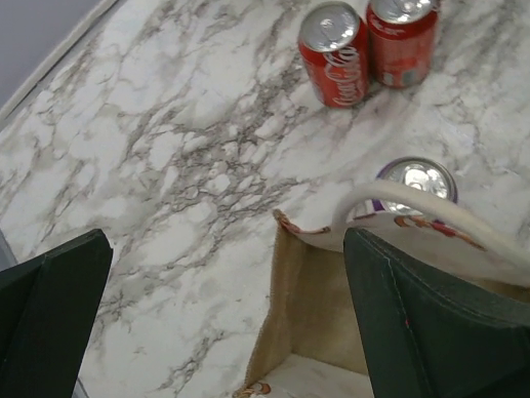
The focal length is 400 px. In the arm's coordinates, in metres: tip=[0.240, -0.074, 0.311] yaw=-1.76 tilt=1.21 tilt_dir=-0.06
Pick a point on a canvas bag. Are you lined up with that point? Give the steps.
Canvas bag: at (307, 366)
Going straight down, the gripper lands at: (332, 287)
Error right in the picture ~ -0.025 m
Error up in the picture ~ -0.073 m
Picture right, in the arm's axes = (cos(yaw), sin(yaw)) = (cos(-1.76), sin(-1.76)) = (-0.188, -0.982)
Picture up, in the arm's axes = (-sin(yaw), cos(yaw)) = (0.982, -0.188)
Move = error right * picture right + error up * picture up = -0.025 * (-0.188, -0.982) + (-0.073) * (0.982, -0.188) = (-0.067, 0.038) m
New position = tip + move = (0.240, -0.074) + (-0.067, 0.038) = (0.173, -0.036) m
Distance to move = sqrt((-0.067)**2 + 0.038**2) = 0.077 m
Lined up (within 0.02 m)? 0.077 >= 0.02, so no
